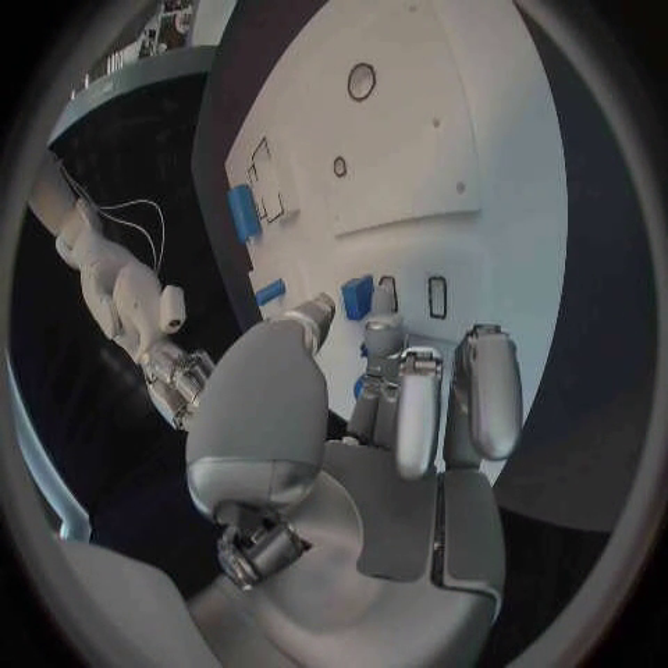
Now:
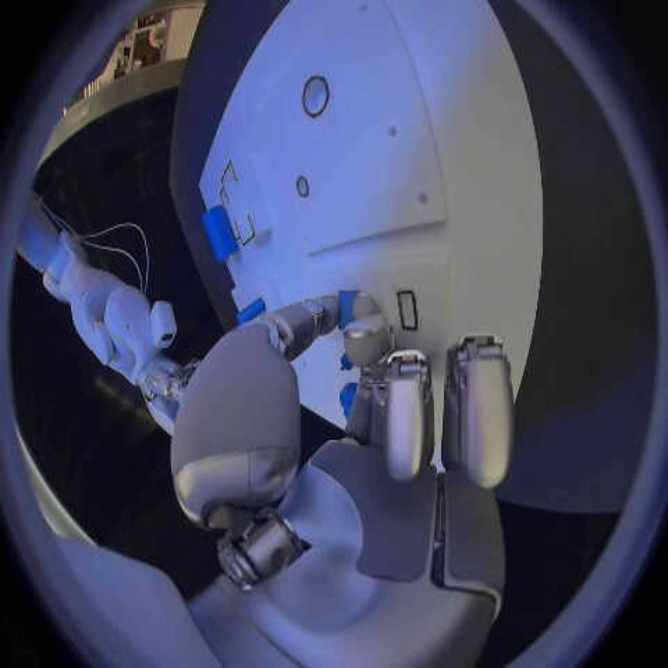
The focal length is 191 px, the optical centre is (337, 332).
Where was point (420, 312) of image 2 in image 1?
[451, 300]
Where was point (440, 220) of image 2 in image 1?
[475, 210]
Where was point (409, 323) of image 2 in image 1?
[438, 311]
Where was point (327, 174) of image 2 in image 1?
[367, 157]
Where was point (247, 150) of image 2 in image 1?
[281, 130]
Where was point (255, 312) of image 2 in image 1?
[273, 294]
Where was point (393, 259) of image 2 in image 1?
[426, 245]
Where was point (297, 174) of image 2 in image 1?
[335, 154]
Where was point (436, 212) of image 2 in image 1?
[472, 202]
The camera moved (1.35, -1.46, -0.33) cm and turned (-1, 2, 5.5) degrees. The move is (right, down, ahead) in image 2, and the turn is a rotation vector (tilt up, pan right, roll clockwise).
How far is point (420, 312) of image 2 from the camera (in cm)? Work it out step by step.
Match in image 1: (451, 300)
Lens distortion: too large to triangulate
Estimated depth: about 11.5 cm
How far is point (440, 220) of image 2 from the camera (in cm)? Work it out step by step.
Match in image 1: (475, 210)
Lens distortion: too large to triangulate
Estimated depth: about 8.5 cm
